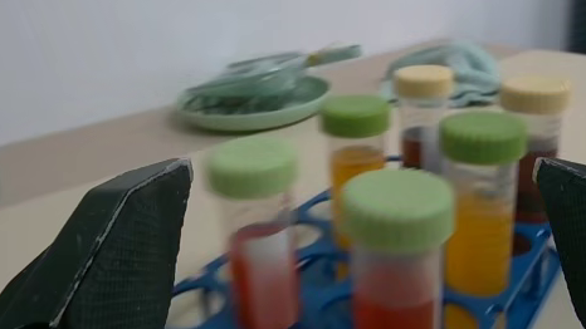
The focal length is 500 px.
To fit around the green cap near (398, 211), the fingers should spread 1.2 in.
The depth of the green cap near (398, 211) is 5.5 in.
